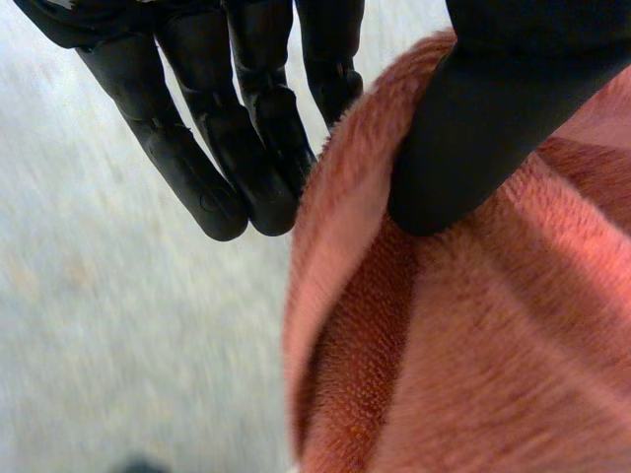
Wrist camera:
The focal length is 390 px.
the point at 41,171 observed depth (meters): 0.493
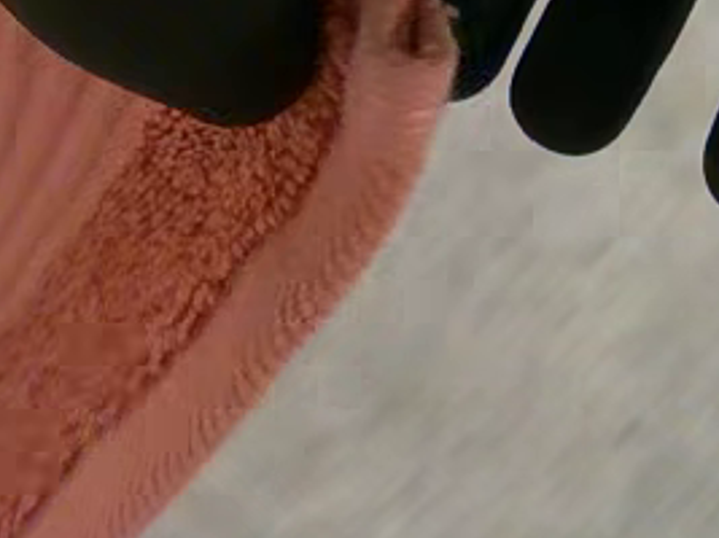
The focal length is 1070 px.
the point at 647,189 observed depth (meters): 0.577
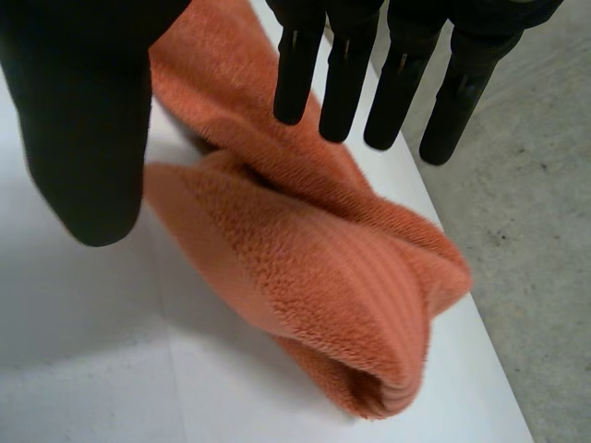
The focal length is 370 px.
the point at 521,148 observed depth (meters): 0.549
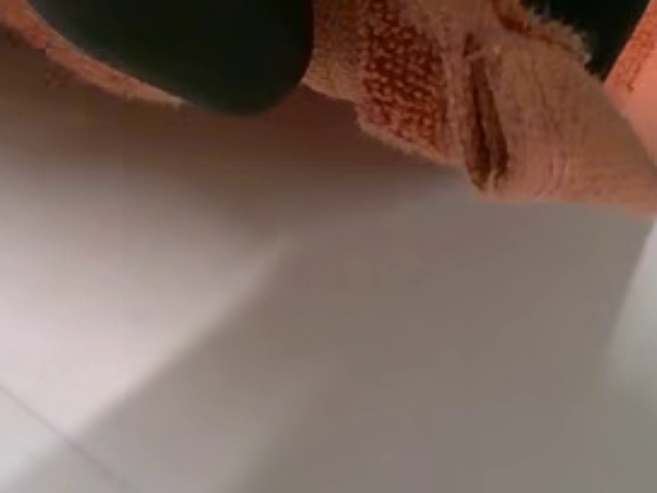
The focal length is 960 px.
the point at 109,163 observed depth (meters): 0.227
